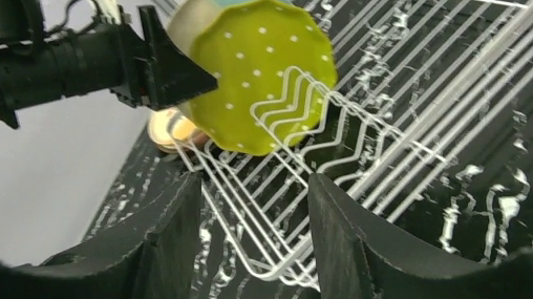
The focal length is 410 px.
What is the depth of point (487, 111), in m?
0.41
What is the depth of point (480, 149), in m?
0.40
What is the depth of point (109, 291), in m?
0.06
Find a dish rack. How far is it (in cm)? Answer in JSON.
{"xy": [418, 92], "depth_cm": 48.1}
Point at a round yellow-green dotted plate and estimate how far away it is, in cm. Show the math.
Pixel: (264, 36)
Opposite edges: (205, 131), (314, 23)
Span in pixels = sqrt((314 - 205)**2 + (131 - 23)**2) = 153 px
Actual span ~ 18.8 cm
Distance = focal length * actual span / span in pixels = 410 * 18.8 / 153 = 50.4 cm
